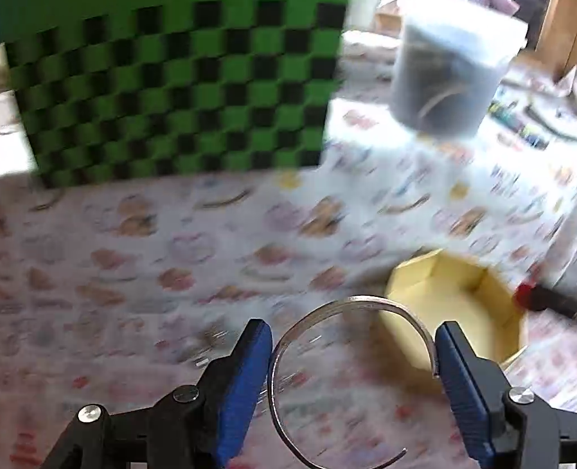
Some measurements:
**Question:** From the camera, how far is the spot at pixel <377, 328>? Report lengths in centimetres. Return JSON.
**Answer:** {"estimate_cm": 26.5}

**Question:** From the camera, how far is the spot at pixel <129, 386>? Report lengths in centimetres. Return JSON.
**Answer:** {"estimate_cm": 22.5}

**Question:** From the camera, how far is the spot at pixel <156, 261>? Report lengths in centimetres. Return JSON.
**Answer:** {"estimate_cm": 25.5}

**Question:** From the camera, how far is the spot at pixel <223, 138>? Report lengths in centimetres. Return JSON.
**Answer:** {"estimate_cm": 16.9}

**Question:** From the camera, how far is the spot at pixel <185, 225>? Report lengths in centimetres. Return JSON.
**Answer:** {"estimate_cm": 23.5}

